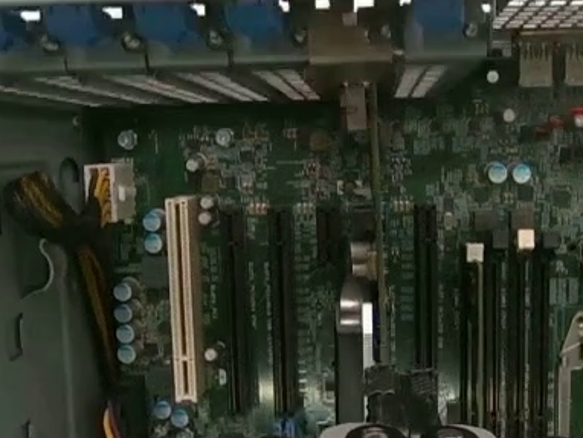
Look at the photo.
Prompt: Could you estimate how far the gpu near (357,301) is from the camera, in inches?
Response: 7.2 inches

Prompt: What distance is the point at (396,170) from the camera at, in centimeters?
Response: 25.0 centimeters

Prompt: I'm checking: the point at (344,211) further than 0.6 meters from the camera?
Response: no

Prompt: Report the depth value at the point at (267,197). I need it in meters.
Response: 0.259 meters

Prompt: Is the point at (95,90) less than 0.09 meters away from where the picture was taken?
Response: no

